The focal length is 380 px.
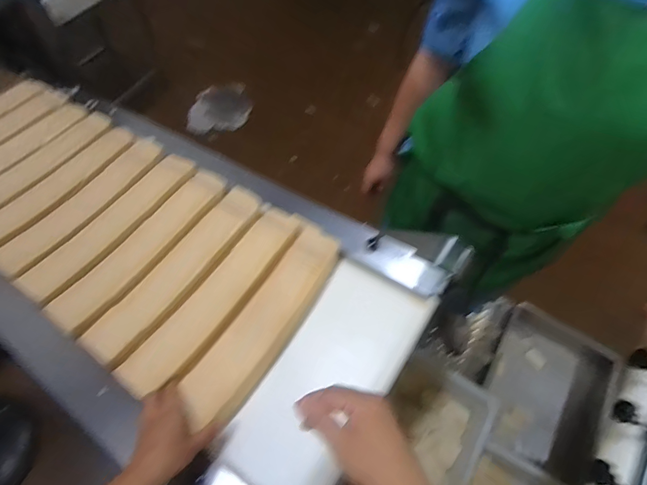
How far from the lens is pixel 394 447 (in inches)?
12.68

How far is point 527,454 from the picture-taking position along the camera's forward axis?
4.559 feet

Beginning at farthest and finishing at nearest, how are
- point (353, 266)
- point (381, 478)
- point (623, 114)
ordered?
point (353, 266) > point (623, 114) > point (381, 478)

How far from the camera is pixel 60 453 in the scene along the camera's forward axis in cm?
141.4

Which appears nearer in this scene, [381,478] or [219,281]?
[381,478]

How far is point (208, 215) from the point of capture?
76.3 cm

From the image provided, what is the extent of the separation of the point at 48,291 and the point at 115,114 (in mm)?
549

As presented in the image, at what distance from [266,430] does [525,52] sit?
70.5 centimetres

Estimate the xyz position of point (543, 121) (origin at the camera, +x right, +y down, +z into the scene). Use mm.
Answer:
(323, -178, 558)

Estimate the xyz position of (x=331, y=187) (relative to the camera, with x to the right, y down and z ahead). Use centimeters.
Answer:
(4.5, -31.5, 216.2)

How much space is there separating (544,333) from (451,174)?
3.938 ft

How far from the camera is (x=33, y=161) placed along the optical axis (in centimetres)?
85.4

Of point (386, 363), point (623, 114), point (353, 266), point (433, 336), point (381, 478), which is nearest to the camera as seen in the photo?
point (381, 478)

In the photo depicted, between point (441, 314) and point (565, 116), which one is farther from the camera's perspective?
point (441, 314)

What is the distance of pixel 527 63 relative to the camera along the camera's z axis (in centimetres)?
52.9

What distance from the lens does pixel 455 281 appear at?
727 millimetres

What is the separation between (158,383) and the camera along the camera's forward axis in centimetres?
56.6

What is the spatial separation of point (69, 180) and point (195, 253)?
0.357m

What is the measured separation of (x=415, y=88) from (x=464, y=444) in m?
1.058

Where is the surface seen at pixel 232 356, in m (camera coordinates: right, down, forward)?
(-0.142, 0.176, 0.590)

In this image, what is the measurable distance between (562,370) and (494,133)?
4.379 feet

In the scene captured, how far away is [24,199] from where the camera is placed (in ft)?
2.575

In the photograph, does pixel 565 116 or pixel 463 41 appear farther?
pixel 463 41
